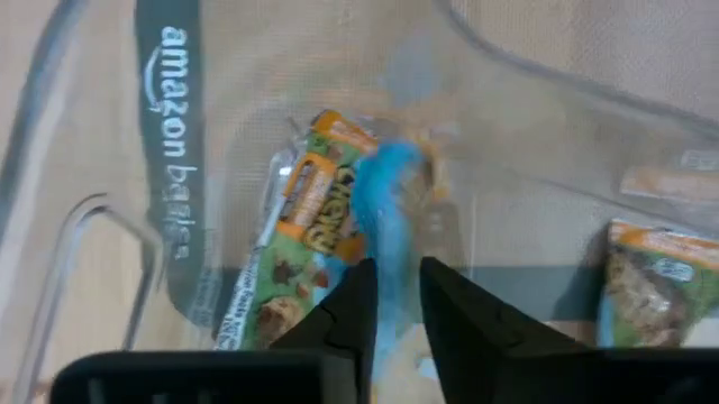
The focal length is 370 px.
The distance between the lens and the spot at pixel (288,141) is 13.8 centimeters.
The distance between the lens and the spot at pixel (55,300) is 13.6 centimeters.
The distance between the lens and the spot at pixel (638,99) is 15.3 centimeters.
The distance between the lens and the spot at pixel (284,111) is 13.7 centimeters.
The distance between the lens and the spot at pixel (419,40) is 13.9 centimeters.
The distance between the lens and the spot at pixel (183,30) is 12.9 centimeters.
